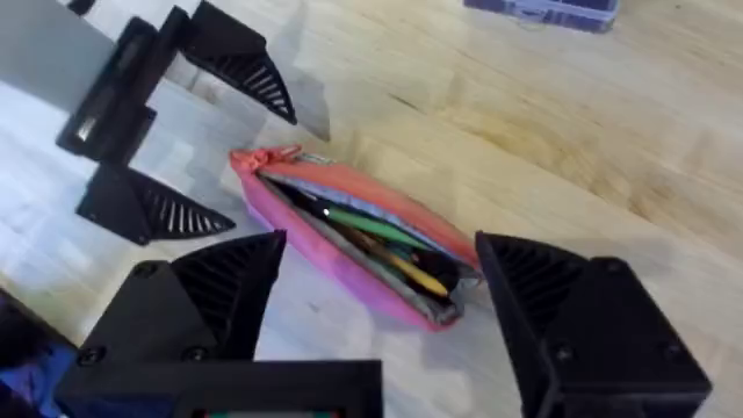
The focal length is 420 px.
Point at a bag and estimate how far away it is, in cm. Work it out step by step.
Position in the image: (282, 173)
Opposite edges: (231, 164), (455, 289)
Apparent size = sqrt((455 - 231)**2 + (289 - 164)**2) = 257 px
Actual size ~ 20.6 cm
Distance from the camera = focal length * actual size / apparent size = 420 * 20.6 / 257 = 33.7 cm
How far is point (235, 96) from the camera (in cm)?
43.9
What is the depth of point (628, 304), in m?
0.124
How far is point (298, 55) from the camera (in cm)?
43.0
